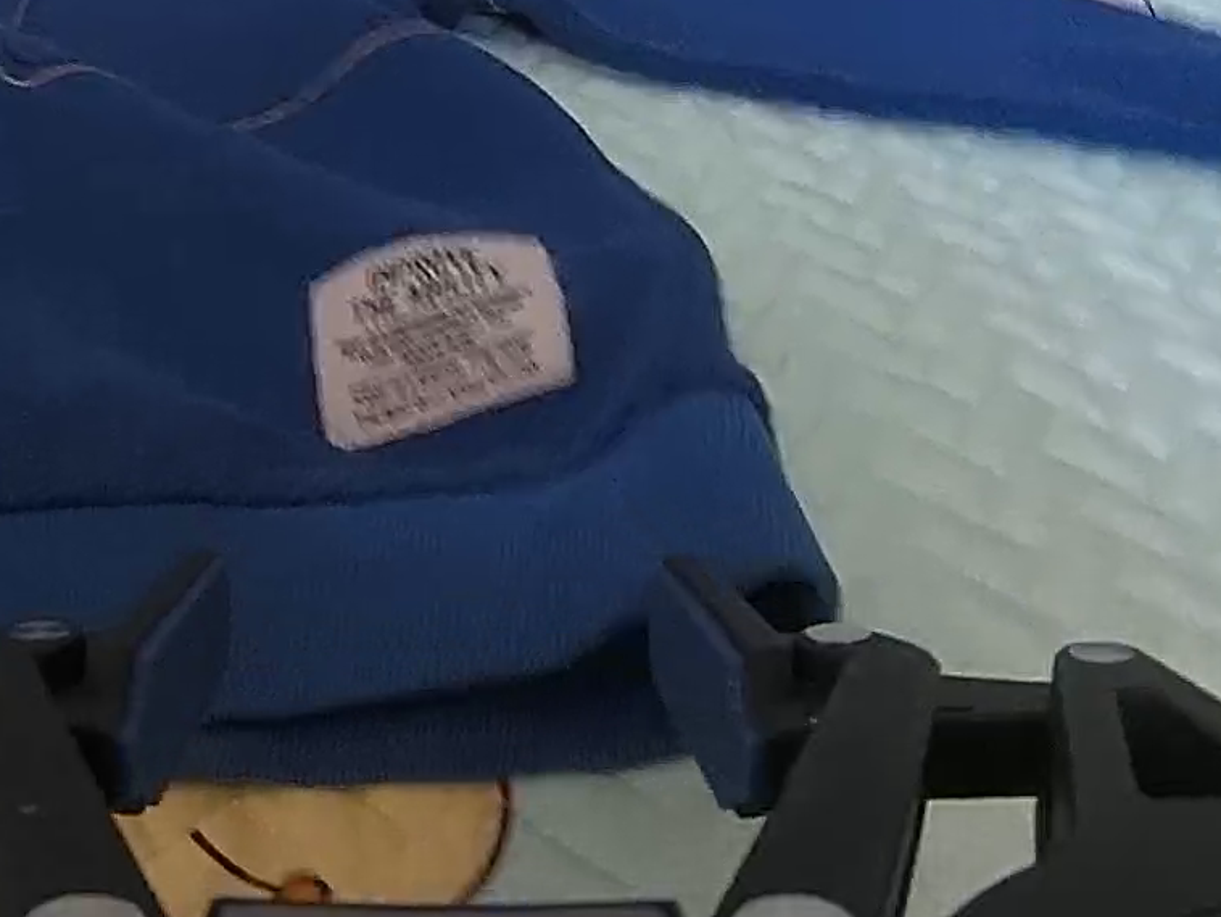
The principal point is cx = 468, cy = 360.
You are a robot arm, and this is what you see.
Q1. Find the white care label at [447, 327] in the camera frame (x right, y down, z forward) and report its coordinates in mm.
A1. [0, 8, 262]

